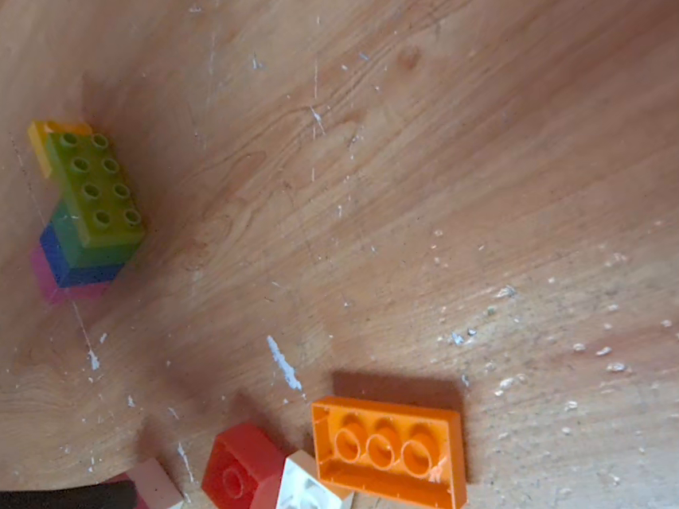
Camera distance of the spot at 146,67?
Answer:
29.5 centimetres.
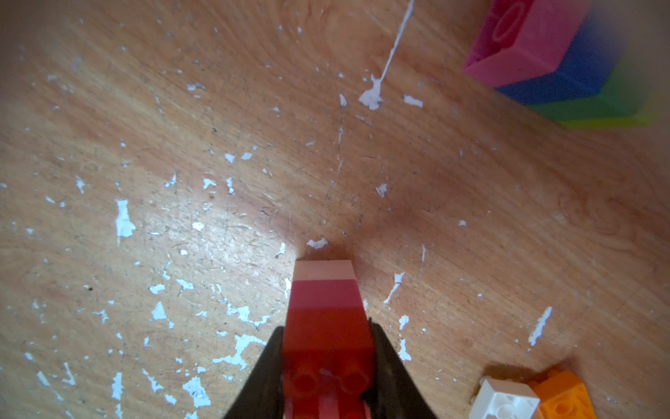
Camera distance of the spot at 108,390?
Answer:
14.7 centimetres.
